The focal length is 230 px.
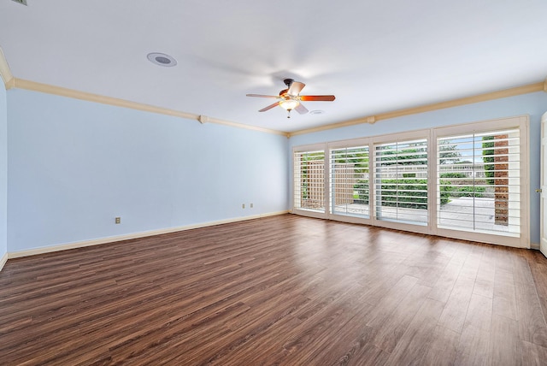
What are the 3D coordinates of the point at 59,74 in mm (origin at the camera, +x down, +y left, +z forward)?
(-1458, 2888, 3072)

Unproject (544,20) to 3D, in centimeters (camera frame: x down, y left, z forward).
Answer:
(-144, -239, 202)

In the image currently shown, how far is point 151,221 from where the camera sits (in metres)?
4.40

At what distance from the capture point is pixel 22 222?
3.24 m

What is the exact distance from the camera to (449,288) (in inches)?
88.1

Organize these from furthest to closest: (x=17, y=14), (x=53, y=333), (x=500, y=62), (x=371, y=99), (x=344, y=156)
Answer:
(x=344, y=156) > (x=371, y=99) > (x=500, y=62) > (x=17, y=14) > (x=53, y=333)

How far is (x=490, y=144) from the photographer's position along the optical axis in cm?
372

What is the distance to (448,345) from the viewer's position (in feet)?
4.86

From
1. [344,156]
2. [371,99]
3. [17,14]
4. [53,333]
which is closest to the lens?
[53,333]

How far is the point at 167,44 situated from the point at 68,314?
8.62ft

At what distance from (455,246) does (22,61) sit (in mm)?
6419

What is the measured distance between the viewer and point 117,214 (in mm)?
4016

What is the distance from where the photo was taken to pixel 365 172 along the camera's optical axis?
17.0 feet

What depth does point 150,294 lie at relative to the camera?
7.17ft

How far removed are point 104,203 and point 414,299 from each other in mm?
4590

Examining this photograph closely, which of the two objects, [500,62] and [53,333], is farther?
[500,62]

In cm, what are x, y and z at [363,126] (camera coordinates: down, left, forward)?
(-131, -208, 525)

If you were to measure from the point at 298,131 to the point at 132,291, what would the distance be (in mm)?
5485

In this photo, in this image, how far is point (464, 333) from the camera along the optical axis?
1604 millimetres

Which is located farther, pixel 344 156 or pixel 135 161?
pixel 344 156

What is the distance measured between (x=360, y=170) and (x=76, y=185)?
213 inches

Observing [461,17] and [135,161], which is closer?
[461,17]

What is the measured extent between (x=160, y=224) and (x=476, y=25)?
5.27 metres
